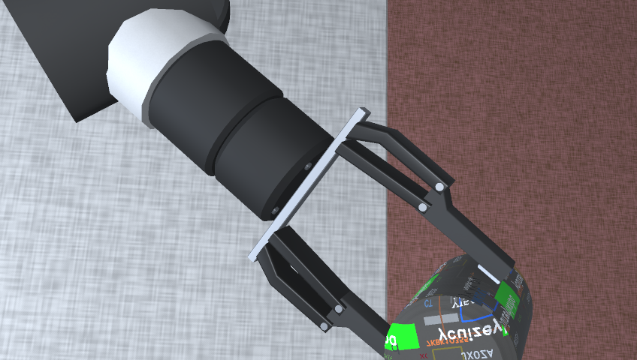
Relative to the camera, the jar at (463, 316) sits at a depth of 34.2cm.
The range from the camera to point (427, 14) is 170.1cm.
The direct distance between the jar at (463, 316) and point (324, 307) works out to 11.4cm.
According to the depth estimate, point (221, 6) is 69.6cm from the camera.
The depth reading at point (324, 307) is 43.5cm.
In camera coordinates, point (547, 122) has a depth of 163.5cm.
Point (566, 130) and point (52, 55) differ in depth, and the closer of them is point (52, 55).
